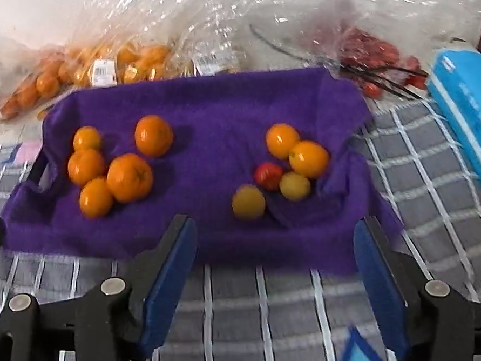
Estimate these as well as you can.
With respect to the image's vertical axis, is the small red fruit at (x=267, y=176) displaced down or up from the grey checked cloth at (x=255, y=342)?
up
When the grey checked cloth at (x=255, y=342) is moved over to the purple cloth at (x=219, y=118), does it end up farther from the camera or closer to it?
farther
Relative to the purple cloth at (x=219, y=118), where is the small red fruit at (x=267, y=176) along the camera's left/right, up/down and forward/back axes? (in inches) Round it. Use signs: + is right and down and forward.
[+2, +2, -3]
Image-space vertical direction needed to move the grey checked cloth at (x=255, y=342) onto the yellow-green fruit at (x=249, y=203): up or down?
up
